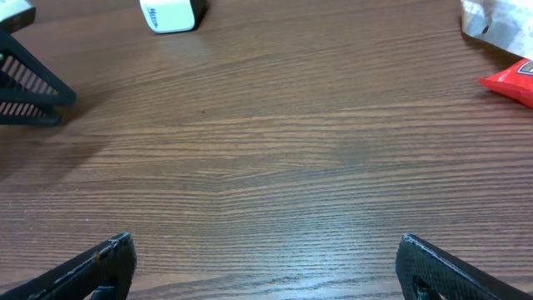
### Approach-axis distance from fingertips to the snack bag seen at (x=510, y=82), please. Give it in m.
0.164

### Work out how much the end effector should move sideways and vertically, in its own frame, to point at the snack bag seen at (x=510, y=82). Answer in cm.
right 21.2, up 2.7

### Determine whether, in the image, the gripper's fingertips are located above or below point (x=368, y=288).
above

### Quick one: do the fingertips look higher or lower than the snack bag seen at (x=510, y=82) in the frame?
lower

